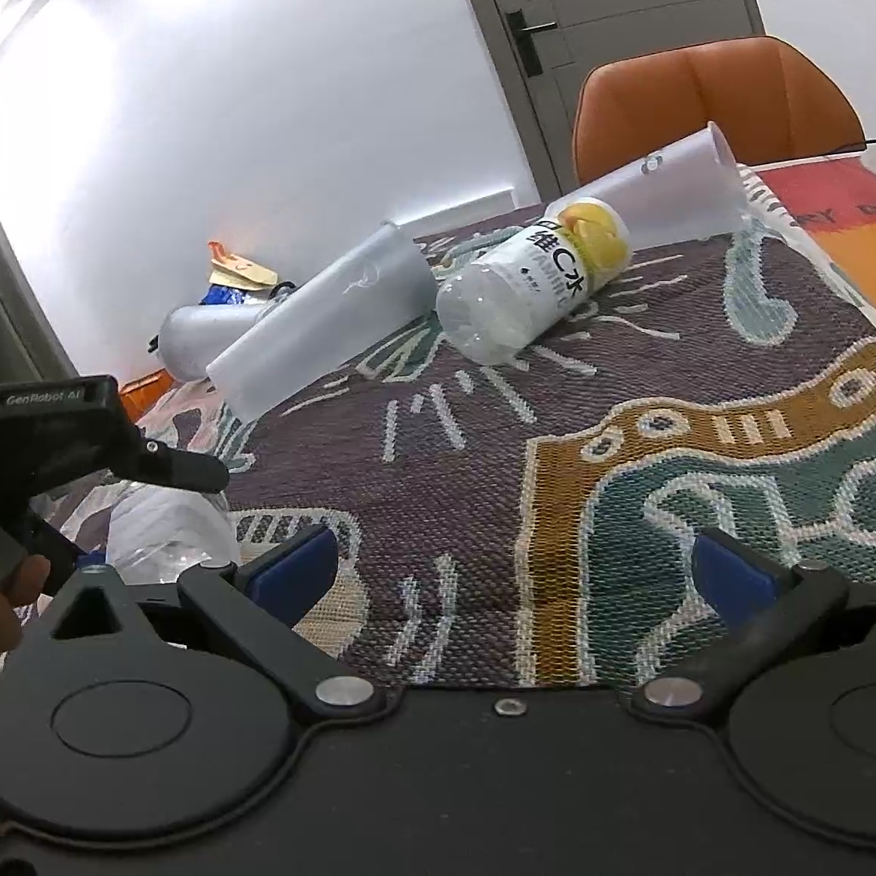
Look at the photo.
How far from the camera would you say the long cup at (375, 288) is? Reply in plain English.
About 40.3 centimetres from the camera.
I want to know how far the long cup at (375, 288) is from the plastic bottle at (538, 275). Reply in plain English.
Roughly 14.3 centimetres.
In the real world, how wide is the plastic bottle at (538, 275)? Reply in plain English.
Looks like 5.8 centimetres.
